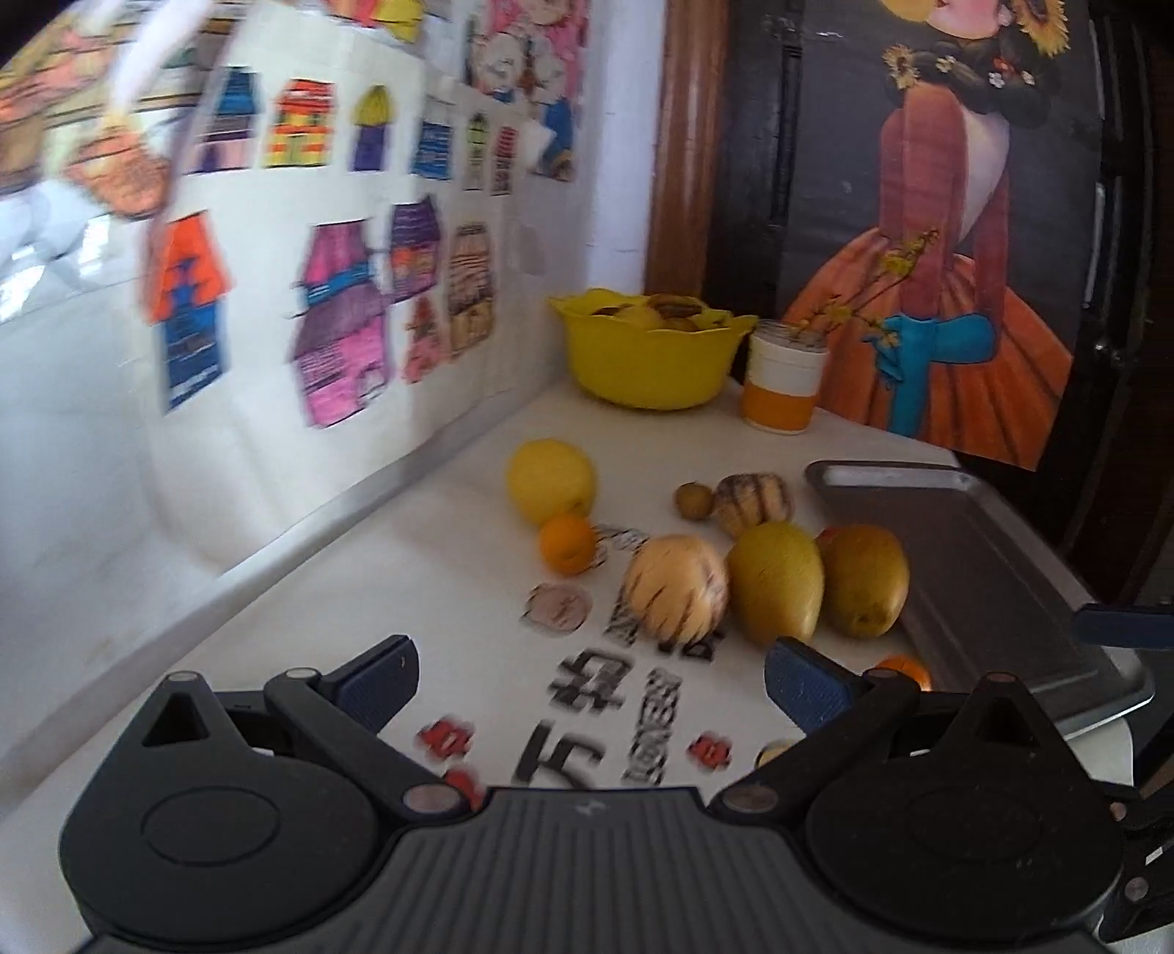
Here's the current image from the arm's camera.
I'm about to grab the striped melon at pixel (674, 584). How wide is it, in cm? 5.0 cm
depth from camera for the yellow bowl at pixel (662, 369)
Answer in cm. 48.9 cm
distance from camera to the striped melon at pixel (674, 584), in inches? 9.4 in
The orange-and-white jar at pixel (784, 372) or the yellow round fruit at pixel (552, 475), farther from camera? the orange-and-white jar
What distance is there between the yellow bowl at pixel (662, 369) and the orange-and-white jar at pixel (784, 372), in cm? 12.3 cm
